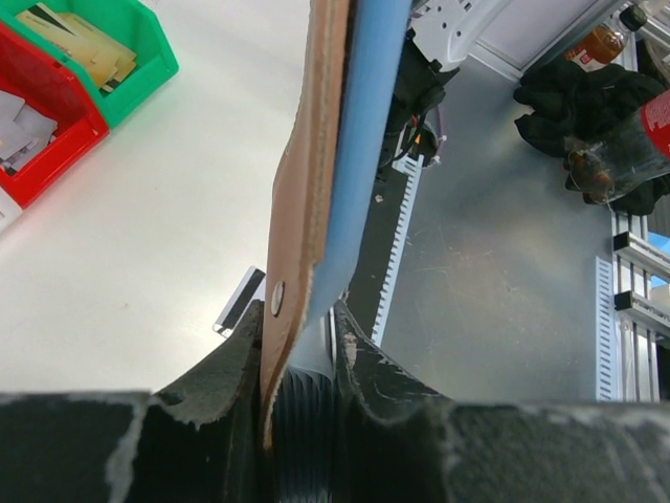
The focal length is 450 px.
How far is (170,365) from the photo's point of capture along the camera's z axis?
42.9 cm

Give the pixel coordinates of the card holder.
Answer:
[305,199]

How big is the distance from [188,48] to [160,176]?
0.195m

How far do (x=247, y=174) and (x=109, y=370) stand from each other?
26.6 cm

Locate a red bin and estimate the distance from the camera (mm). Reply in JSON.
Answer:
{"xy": [64, 162], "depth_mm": 423}

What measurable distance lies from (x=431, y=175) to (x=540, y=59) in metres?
0.365

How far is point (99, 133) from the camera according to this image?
0.450 m

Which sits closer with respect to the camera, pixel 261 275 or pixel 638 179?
pixel 261 275

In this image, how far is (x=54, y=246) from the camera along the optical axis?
0.421 metres

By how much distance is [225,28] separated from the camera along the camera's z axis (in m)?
0.608

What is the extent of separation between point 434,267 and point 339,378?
1.764 ft

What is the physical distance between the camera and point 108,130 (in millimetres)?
457

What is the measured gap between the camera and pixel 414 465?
0.033m

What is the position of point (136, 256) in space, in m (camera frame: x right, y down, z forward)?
(-0.204, 0.005, 0.451)

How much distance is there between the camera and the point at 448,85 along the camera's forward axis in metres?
0.764

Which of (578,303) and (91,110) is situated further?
(578,303)

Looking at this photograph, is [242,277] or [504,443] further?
[242,277]

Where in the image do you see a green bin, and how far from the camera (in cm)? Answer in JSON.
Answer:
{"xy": [142, 89], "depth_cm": 49.0}

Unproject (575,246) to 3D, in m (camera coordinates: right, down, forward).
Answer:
(0.384, -0.008, 0.749)

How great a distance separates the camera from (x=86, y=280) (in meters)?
0.423
